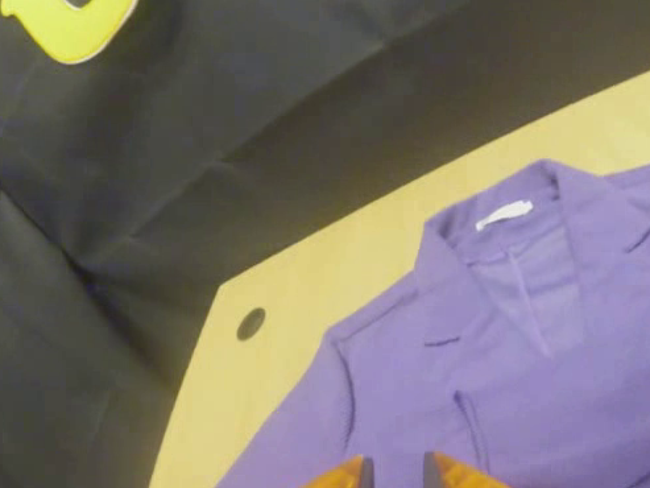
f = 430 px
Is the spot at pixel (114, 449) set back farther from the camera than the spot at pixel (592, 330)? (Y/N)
Y

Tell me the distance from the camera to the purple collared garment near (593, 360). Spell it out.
eight inches

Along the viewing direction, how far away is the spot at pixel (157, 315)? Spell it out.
thirty-two inches

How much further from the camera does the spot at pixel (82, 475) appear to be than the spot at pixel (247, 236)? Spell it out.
seven inches

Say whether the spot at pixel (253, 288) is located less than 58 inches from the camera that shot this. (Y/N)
Y

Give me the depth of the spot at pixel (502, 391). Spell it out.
nine inches

